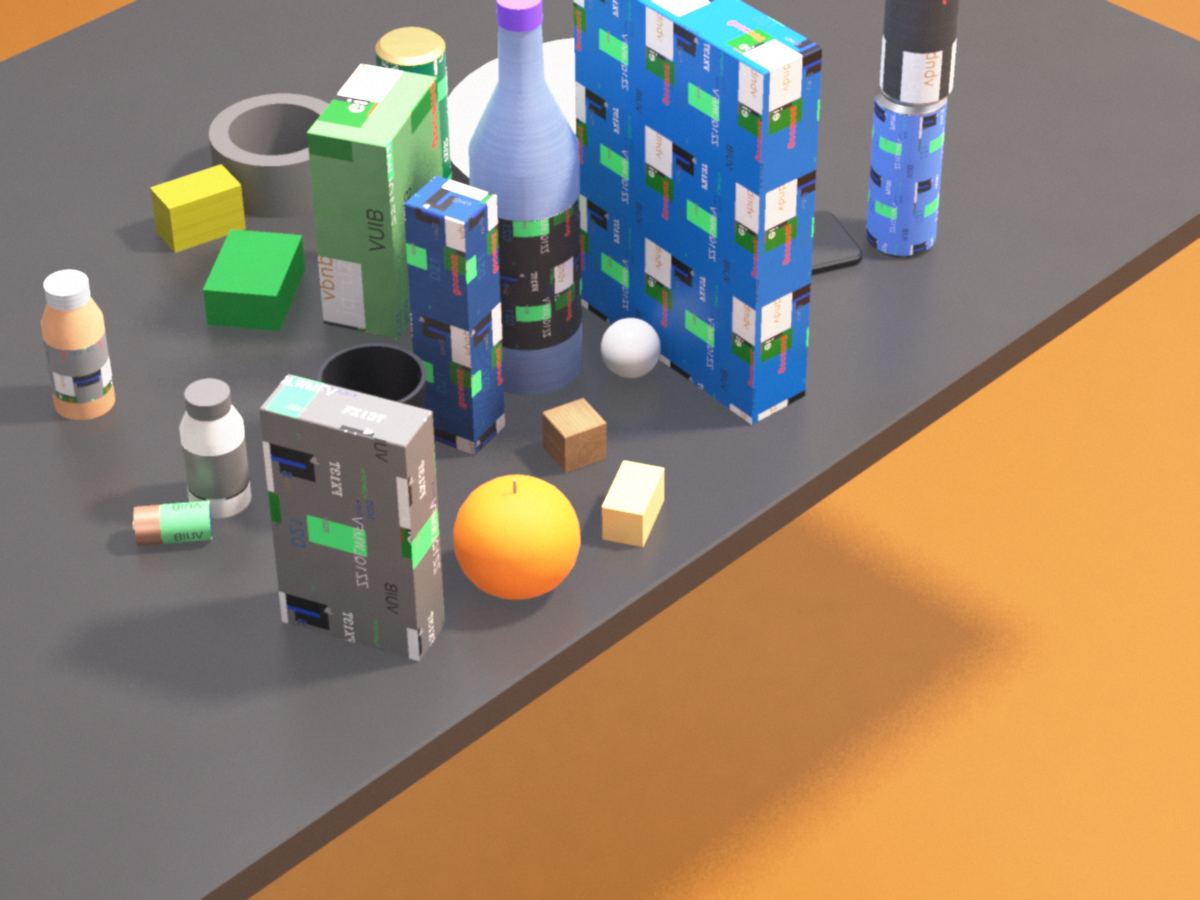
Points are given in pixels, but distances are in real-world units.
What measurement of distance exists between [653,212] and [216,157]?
40.4 cm

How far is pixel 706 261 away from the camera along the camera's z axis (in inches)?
75.29

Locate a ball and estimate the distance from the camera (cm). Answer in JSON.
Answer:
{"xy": [630, 348], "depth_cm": 196.8}

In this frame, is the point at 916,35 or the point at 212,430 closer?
the point at 212,430

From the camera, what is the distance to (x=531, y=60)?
1838 mm

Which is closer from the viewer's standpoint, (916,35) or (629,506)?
(629,506)

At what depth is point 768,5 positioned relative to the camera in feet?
7.910

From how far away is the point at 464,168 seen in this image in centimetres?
217.0

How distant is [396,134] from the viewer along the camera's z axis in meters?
1.945

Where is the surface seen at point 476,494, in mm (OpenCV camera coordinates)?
(-80, 29, 1789)

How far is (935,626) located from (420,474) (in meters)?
1.193

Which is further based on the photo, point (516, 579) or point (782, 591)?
point (782, 591)

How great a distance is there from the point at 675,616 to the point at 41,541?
3.431 feet

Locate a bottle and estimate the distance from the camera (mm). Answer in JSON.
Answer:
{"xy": [532, 209], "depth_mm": 1883}

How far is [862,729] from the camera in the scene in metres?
2.671

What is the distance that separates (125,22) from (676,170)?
2.315 ft

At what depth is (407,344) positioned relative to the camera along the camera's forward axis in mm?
2031

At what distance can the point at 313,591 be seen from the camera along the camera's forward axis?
176.7 centimetres

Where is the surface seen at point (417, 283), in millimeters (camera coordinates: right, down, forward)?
(-123, -112, 1862)
